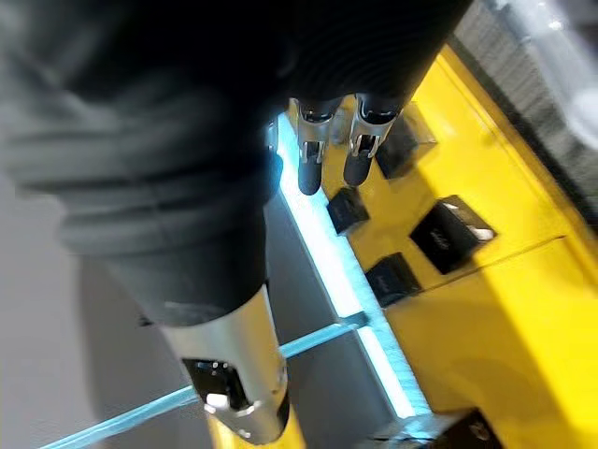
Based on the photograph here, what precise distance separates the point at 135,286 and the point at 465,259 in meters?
0.492

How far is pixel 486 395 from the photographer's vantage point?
0.451m

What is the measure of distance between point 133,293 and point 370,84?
8.8 cm

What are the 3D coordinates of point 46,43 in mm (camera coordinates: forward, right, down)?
(39, -35, -28)

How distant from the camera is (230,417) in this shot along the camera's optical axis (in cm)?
9.1

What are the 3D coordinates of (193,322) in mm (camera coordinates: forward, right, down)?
(77, -27, 24)

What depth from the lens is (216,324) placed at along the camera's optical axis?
0.079 metres

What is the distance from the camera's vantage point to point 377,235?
60.1cm

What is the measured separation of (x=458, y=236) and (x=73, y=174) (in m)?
0.502

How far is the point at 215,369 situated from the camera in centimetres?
8.4

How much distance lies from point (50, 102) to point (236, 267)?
0.161ft

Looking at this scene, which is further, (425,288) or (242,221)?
(425,288)

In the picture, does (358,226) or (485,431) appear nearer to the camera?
(485,431)

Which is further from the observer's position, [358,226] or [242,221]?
[358,226]

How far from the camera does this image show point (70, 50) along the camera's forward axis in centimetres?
4.0

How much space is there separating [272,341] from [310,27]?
8.9 cm

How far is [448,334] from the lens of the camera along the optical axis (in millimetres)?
489

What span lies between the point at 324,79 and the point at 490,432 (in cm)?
61.3

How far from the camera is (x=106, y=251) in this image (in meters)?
0.064

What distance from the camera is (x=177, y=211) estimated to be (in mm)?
61

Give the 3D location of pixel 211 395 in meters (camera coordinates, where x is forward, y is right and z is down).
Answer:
(0.088, -0.025, 0.050)

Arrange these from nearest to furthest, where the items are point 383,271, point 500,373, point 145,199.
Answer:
point 145,199 < point 500,373 < point 383,271

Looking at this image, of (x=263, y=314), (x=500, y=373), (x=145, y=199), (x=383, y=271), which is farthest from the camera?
(x=383, y=271)
